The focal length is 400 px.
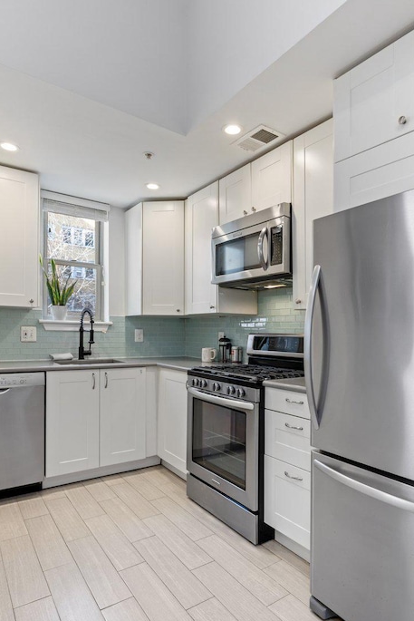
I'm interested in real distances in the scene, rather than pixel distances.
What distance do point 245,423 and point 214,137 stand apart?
183 cm

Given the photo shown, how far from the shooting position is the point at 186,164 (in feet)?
10.2

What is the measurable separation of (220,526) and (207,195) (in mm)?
2532

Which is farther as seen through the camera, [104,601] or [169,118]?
[169,118]

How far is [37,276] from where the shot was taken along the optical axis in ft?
10.9

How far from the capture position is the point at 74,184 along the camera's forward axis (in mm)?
3573

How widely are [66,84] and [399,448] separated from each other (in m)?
2.32

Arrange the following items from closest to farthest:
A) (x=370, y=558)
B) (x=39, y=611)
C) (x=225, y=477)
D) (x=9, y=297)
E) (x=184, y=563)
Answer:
1. (x=370, y=558)
2. (x=39, y=611)
3. (x=184, y=563)
4. (x=225, y=477)
5. (x=9, y=297)

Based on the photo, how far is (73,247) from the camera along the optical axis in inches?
154

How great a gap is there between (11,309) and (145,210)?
1.45m

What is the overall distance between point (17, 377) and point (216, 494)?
1.59 m

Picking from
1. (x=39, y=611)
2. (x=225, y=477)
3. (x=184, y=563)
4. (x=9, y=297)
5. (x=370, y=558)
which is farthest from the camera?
(x=9, y=297)

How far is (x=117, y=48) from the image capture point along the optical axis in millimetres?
2343

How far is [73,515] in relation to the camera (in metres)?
2.62

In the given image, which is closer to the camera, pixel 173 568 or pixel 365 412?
pixel 365 412

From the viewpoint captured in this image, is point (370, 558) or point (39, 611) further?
point (39, 611)

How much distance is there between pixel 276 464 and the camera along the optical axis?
213 cm

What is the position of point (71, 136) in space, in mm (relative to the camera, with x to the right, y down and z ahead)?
(-879, -1133, 2706)

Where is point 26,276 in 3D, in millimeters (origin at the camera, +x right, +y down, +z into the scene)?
(-1419, -262, 3279)

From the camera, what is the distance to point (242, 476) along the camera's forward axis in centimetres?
232

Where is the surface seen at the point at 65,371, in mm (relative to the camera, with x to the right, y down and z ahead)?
(-1057, 460, 3086)

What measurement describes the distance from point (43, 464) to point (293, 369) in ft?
6.37

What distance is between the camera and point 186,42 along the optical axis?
261cm
